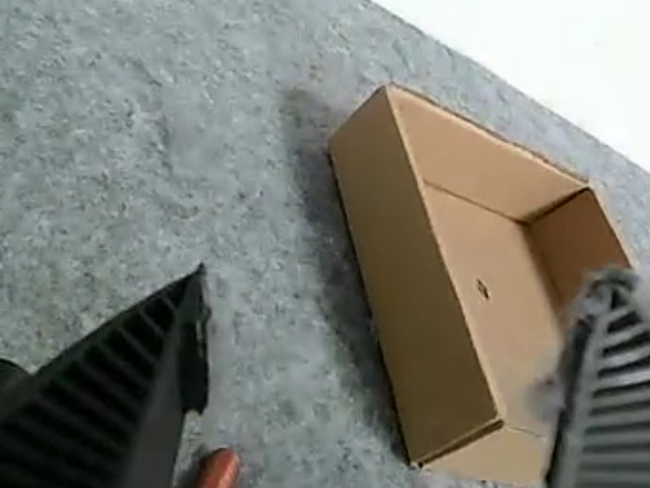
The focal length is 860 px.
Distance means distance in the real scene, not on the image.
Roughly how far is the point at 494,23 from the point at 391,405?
1.022ft

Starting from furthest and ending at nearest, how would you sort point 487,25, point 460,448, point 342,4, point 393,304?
point 487,25 → point 342,4 → point 393,304 → point 460,448

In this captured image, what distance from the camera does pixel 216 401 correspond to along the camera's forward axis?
25.4 centimetres

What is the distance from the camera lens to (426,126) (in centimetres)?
37.7

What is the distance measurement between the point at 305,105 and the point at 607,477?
307 mm

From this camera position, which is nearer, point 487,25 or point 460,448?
point 460,448

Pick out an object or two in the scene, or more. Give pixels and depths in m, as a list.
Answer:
- cardboard box [437, 309]: 0.302 m

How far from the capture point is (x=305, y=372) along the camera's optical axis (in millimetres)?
288

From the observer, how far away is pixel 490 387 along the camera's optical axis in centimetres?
28.0

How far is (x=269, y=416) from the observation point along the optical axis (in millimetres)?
266

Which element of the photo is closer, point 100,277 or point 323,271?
point 100,277

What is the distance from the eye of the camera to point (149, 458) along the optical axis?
105 millimetres

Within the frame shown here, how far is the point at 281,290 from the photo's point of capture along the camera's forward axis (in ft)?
0.991

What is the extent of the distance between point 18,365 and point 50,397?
121mm

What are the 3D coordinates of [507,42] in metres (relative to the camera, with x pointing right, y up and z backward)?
(0.116, 0.128, -0.554)

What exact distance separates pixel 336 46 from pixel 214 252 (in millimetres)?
190

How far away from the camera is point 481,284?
0.397m

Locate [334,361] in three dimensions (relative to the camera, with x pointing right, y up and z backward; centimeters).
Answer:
(0.3, -4.0, -30.1)
